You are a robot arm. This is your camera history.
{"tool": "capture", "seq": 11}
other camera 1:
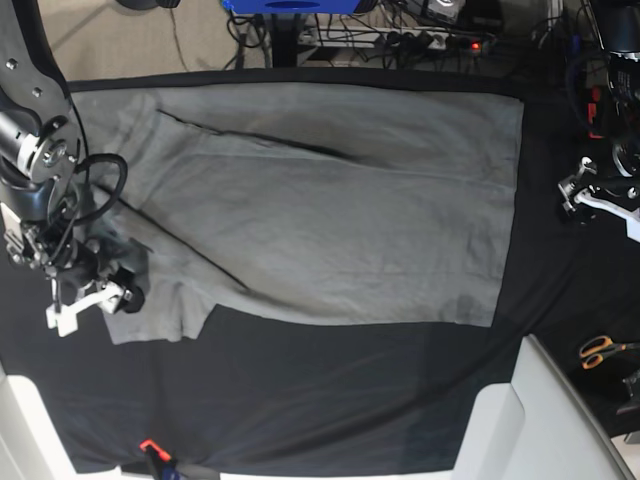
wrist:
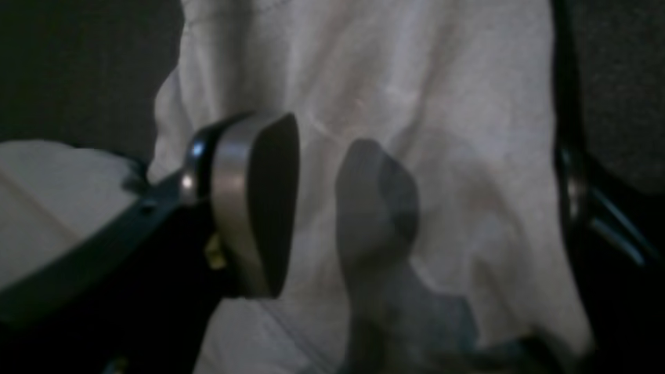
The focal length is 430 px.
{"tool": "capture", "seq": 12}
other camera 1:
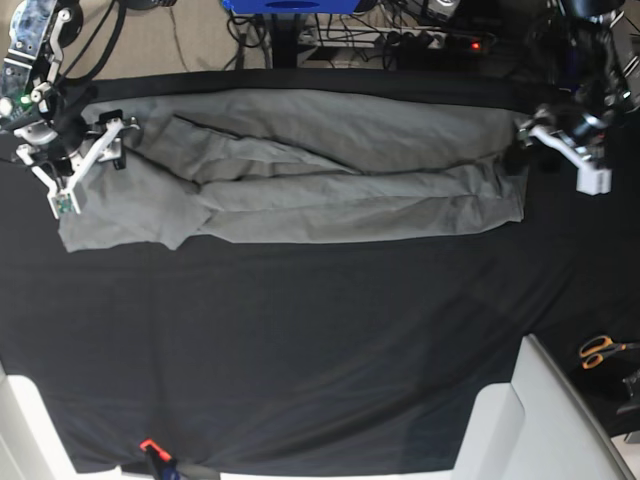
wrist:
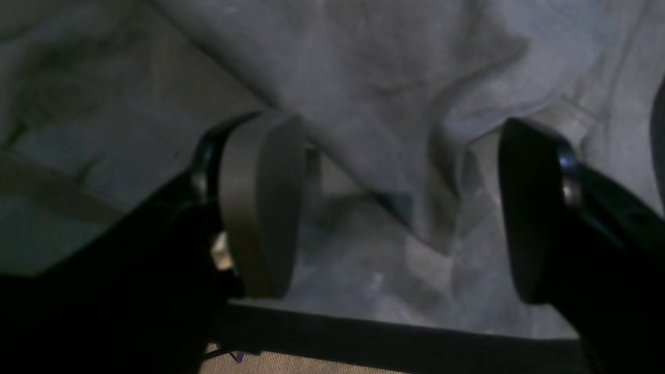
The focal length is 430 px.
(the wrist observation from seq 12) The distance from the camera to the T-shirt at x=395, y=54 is 147 millimeters.
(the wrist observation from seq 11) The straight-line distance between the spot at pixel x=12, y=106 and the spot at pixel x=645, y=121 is 356 millimeters.
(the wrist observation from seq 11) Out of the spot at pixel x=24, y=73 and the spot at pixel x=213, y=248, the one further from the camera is the spot at pixel x=24, y=73.
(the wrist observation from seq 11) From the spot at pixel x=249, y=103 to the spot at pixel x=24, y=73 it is 237 millimeters.
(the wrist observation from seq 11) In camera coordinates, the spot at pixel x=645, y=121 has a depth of 88 millimeters.
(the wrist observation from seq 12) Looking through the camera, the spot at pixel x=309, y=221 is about 171 millimeters away.
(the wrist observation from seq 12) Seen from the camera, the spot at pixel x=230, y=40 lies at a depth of 150 millimeters.
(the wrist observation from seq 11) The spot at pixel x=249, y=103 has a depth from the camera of 131 millimeters.
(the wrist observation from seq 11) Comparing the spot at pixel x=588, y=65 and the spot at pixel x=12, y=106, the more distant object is the spot at pixel x=12, y=106.
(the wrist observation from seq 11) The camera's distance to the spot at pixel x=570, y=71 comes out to 90 millimeters.
